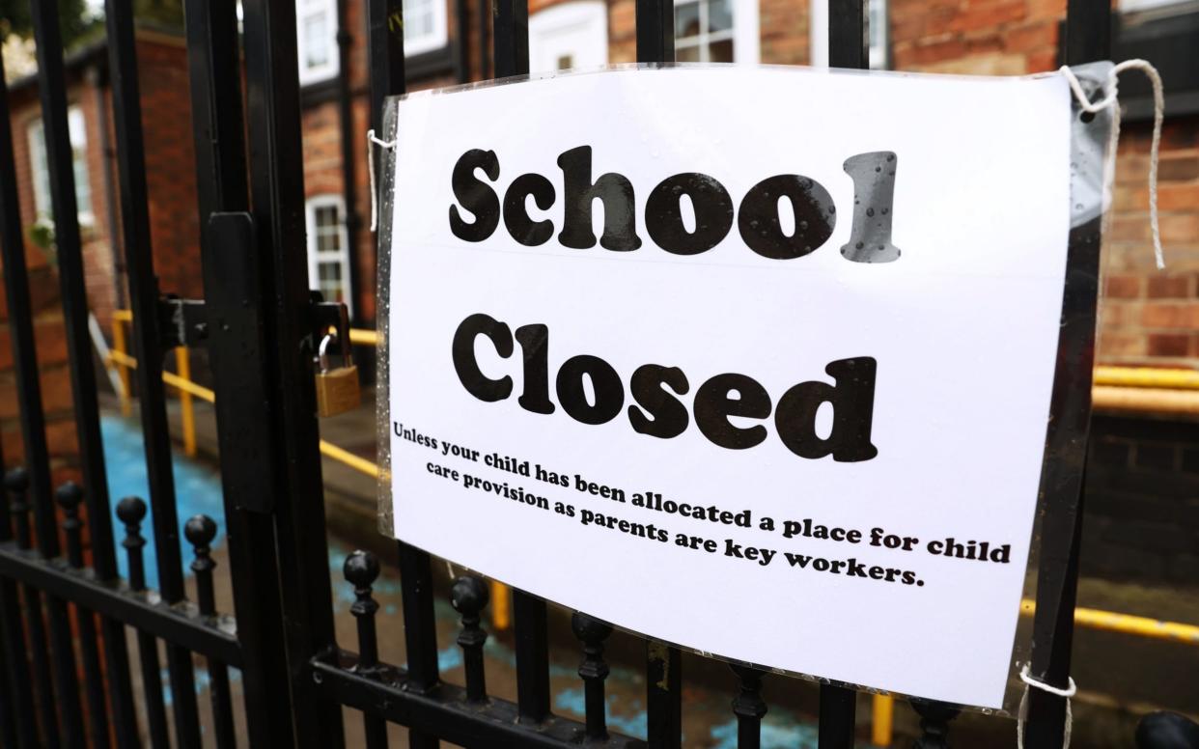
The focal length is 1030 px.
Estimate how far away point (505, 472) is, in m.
0.719
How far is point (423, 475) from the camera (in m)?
0.774
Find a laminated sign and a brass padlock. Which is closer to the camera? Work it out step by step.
Laminated sign: pixel (744, 355), depth ≈ 60.5 cm
Brass padlock: pixel (336, 381), depth ≈ 82.0 cm
Comparison: 60.5 < 82.0
Answer: laminated sign
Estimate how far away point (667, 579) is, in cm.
65.4
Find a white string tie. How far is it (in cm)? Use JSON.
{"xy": [1115, 132], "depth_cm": 52.8}
